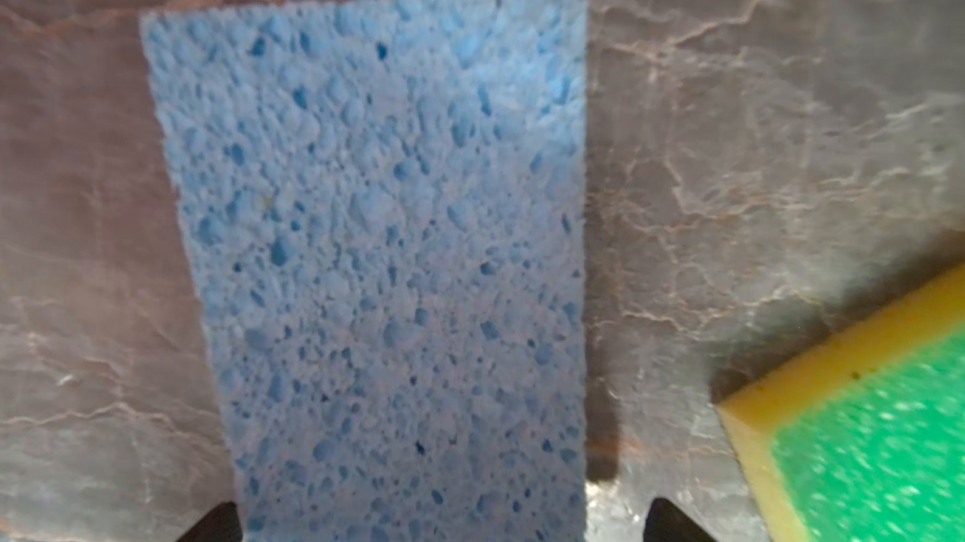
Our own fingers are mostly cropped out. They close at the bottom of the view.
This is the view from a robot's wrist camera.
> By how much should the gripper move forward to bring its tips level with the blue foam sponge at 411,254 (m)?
Roughly 0.009m.
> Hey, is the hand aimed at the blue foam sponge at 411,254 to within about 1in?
No.
